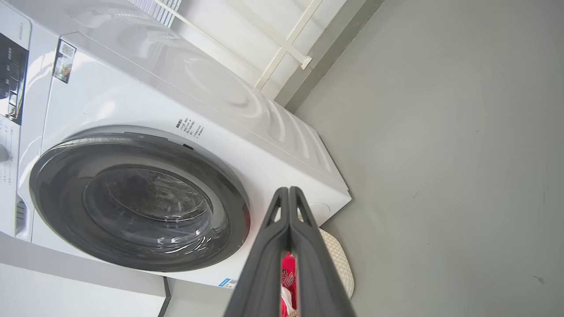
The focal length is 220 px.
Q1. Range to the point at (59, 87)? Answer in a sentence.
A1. The camera is separated from the point at (59, 87) by 362 millimeters.

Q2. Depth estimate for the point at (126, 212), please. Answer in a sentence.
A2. From the lens, the point at (126, 212) is about 610 millimeters away.

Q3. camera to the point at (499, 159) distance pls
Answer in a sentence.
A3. Relative to the camera, the point at (499, 159) sits at a depth of 398 millimeters.

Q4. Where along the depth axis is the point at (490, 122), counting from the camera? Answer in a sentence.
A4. In this image, the depth of the point at (490, 122) is roughly 436 millimeters.

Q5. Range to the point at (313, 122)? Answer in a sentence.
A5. Looking through the camera, the point at (313, 122) is about 1072 millimeters away.

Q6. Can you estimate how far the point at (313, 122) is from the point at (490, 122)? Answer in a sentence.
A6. The distance separating the point at (490, 122) and the point at (313, 122) is roughly 711 millimeters.

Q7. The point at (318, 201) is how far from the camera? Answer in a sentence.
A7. The photo places the point at (318, 201) at a depth of 611 millimeters.

